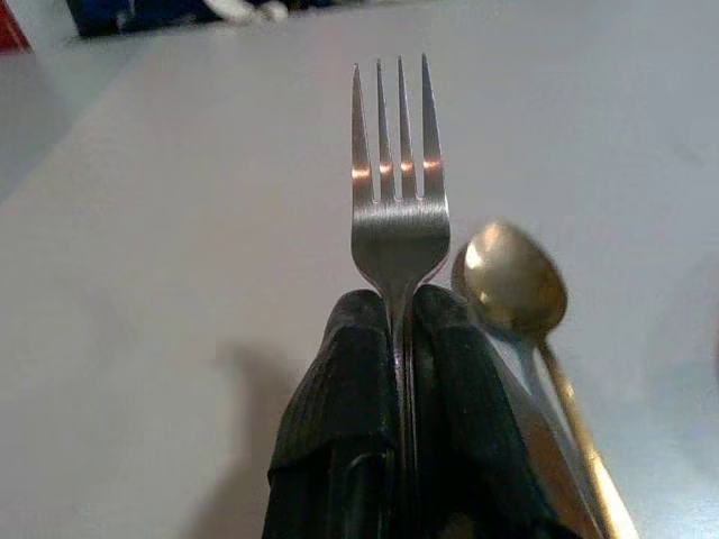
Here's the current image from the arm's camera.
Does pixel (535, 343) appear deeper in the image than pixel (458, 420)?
yep
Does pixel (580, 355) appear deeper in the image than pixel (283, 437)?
yep
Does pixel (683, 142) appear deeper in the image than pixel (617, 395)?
yep
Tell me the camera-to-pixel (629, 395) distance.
15 centimeters
